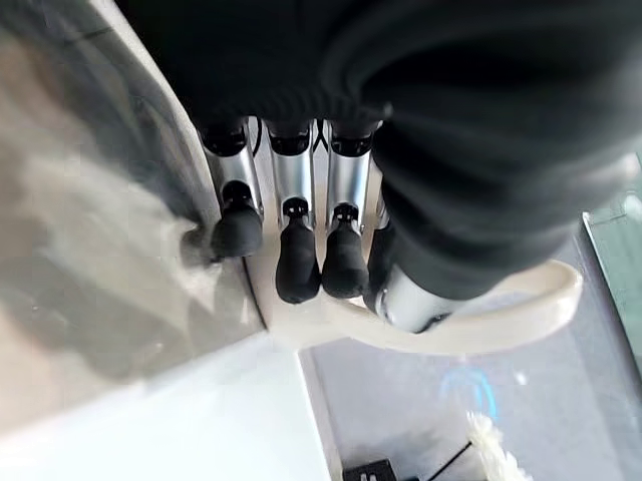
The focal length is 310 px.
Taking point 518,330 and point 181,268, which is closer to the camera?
point 181,268

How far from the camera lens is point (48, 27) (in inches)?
2.47

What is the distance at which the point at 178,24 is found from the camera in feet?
0.186

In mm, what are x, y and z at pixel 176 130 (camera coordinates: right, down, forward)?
(-55, -47, 112)

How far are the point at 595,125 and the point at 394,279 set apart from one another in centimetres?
6.2

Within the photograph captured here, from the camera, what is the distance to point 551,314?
13.2cm

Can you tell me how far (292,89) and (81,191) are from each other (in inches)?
1.86

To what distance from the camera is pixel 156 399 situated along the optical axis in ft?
0.218

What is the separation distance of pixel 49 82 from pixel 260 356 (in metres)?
0.126

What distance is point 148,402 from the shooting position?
69 mm

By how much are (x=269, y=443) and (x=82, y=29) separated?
0.138 metres

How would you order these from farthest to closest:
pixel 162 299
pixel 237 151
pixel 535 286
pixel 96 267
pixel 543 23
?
pixel 535 286 → pixel 237 151 → pixel 162 299 → pixel 96 267 → pixel 543 23

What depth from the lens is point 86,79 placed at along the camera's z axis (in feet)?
0.235

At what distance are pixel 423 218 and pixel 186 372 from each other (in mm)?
75

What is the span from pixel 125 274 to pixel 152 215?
23mm

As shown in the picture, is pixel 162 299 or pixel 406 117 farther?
pixel 162 299

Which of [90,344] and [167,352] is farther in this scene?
[167,352]

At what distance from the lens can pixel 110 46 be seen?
0.083m

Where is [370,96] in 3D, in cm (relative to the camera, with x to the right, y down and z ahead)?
(0.7, -2.9, 5.6)

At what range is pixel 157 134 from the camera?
0.099m

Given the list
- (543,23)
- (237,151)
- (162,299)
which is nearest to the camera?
(543,23)

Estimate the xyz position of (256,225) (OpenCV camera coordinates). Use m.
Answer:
(-0.028, -0.013, 0.121)

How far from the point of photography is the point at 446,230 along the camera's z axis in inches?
2.64
